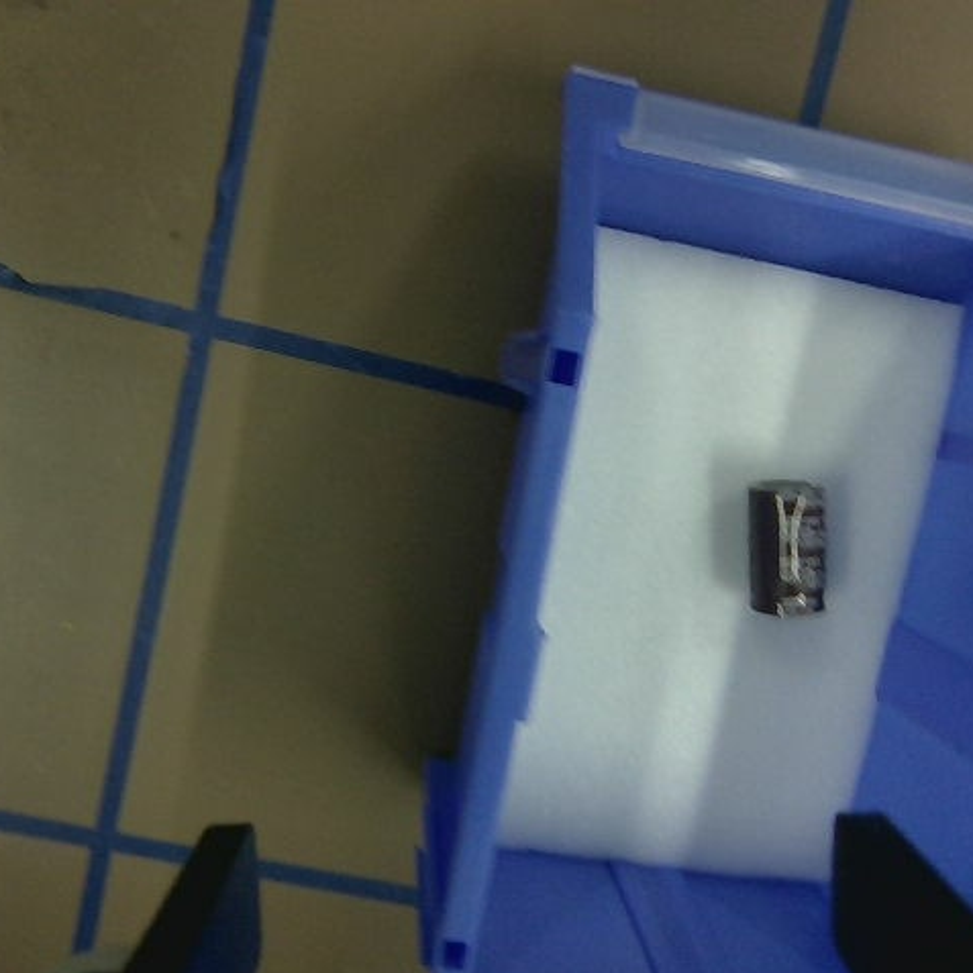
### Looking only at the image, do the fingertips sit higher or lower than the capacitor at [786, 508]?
Lower

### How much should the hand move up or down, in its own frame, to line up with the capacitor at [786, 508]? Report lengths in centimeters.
Up: 2.7 centimeters

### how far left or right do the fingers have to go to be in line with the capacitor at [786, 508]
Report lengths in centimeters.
Right: 12.5 centimeters

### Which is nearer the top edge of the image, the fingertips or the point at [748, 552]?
The point at [748, 552]

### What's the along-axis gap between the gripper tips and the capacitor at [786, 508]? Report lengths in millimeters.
250 millimeters

